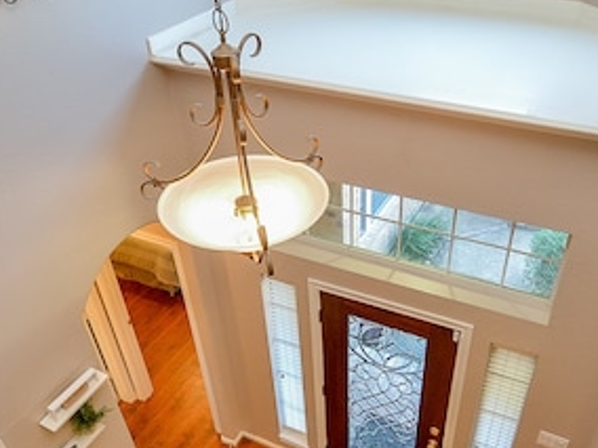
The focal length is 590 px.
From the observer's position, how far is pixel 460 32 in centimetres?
336

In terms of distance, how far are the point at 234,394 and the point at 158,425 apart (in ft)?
3.12

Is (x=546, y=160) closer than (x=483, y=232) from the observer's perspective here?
Yes

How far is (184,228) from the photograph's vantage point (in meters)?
1.80

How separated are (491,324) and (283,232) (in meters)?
1.91

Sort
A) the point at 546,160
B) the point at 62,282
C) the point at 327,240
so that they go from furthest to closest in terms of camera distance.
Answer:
the point at 327,240 → the point at 62,282 → the point at 546,160

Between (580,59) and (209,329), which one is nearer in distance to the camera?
(580,59)

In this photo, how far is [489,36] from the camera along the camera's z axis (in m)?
3.27

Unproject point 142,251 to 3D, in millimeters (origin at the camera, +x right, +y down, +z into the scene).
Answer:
(-1719, 345, 6671)

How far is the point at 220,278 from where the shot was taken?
4.21 meters

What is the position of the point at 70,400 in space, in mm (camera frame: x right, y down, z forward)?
(-1244, 985, 3212)

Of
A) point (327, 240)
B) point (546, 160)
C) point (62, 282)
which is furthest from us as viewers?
point (327, 240)

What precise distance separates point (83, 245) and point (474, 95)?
210cm

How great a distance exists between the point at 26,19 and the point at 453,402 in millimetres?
3103

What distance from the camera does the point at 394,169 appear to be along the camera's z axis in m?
3.04

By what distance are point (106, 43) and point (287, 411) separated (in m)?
3.03

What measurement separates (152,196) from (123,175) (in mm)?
271

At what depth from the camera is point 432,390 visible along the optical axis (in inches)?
147

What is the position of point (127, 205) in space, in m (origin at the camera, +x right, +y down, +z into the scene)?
(-0.95, -0.08, 3.42)

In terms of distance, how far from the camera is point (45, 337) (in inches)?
120

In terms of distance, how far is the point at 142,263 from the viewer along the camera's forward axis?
6.72 meters

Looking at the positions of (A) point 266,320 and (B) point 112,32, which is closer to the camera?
(B) point 112,32

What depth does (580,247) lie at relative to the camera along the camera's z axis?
8.87ft
